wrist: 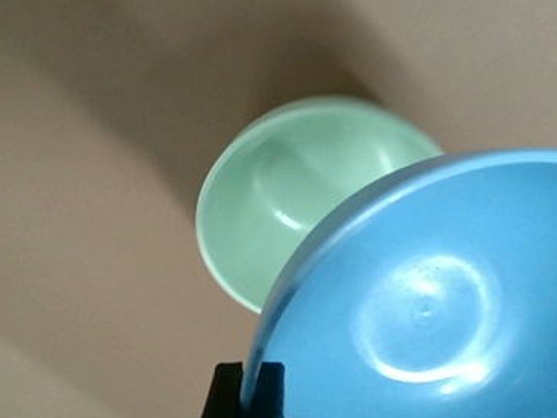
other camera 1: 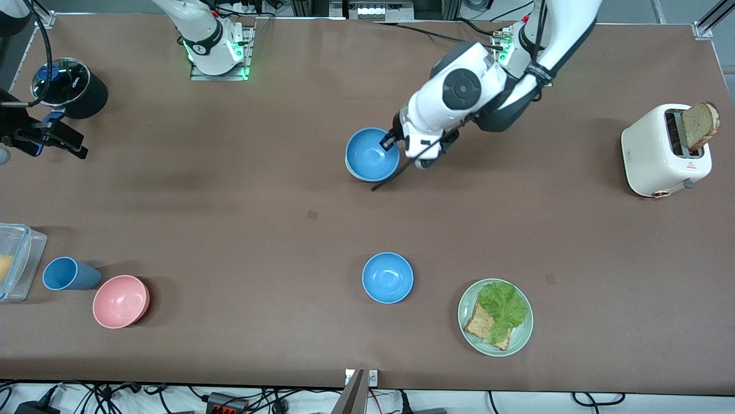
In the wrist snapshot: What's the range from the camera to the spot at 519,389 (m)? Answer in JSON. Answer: {"result_m": 0.200}
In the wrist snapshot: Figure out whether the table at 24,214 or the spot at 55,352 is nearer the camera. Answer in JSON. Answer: {"result": "table at 24,214"}
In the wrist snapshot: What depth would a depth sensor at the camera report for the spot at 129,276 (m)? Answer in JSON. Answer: {"result_m": 0.386}
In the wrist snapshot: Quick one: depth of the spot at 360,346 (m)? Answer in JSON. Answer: {"result_m": 0.201}
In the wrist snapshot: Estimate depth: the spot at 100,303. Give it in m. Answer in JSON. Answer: {"result_m": 0.399}
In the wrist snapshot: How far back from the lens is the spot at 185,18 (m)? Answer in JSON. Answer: {"result_m": 0.294}
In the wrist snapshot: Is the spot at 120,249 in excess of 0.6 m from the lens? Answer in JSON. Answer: {"result": false}
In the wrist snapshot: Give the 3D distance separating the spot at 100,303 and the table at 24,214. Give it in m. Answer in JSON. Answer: {"result_m": 0.080}
